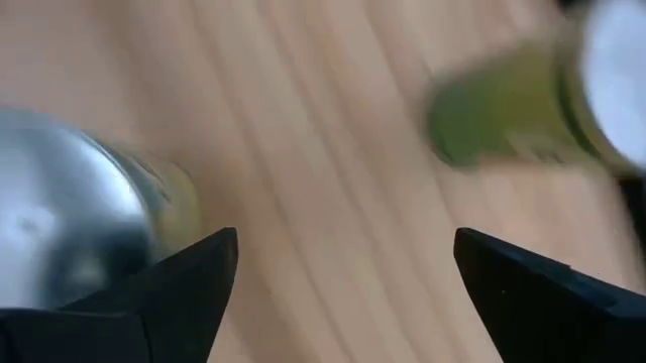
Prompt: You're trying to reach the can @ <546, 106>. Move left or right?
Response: right

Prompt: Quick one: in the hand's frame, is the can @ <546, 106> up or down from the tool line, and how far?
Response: 4.0cm up

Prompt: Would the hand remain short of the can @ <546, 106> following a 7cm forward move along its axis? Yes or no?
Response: no

